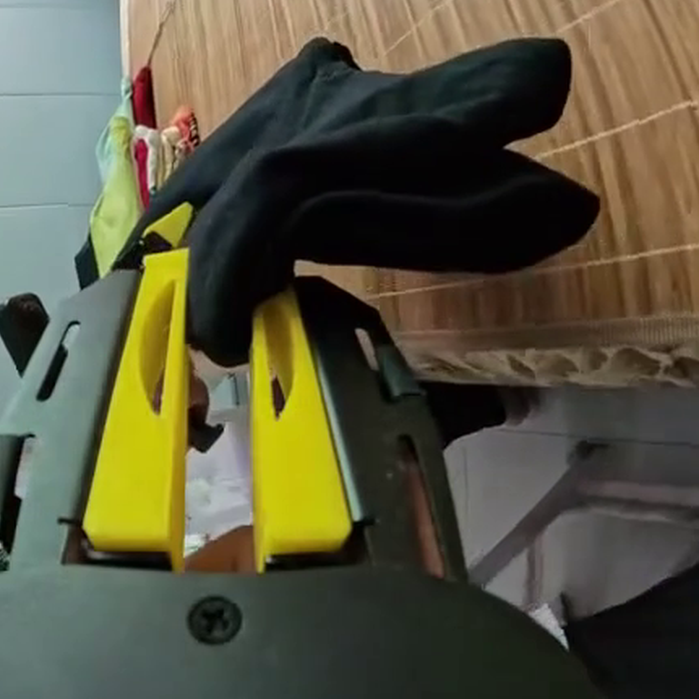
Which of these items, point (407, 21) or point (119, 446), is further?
point (407, 21)

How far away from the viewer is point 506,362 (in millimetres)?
332

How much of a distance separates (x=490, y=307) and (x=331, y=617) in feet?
0.96

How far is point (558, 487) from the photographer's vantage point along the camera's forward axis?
0.77m

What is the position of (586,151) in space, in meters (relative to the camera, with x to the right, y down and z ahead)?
(0.149, -0.109, 0.243)

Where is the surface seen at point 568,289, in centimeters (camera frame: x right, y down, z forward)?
(13.8, -3.2, 27.1)

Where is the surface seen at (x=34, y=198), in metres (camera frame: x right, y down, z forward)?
(-1.376, -0.649, 1.582)

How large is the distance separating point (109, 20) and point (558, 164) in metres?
2.50

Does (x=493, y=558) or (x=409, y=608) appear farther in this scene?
(x=493, y=558)

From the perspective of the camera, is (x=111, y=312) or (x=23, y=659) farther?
(x=111, y=312)

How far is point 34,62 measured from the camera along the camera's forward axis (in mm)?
1498

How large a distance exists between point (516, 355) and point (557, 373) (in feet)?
0.12

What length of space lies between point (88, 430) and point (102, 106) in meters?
2.32

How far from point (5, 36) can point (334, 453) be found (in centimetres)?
256.9

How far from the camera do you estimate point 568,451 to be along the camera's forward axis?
0.88 m

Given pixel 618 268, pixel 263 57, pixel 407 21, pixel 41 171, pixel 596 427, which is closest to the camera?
pixel 618 268

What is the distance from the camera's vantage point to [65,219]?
1674 mm

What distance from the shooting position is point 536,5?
23.4cm

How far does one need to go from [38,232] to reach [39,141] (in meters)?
0.45

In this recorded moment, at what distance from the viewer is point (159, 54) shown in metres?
0.91

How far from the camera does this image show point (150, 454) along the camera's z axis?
68 millimetres

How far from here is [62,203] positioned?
165.7cm

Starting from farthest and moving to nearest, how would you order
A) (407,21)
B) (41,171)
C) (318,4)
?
(41,171)
(318,4)
(407,21)
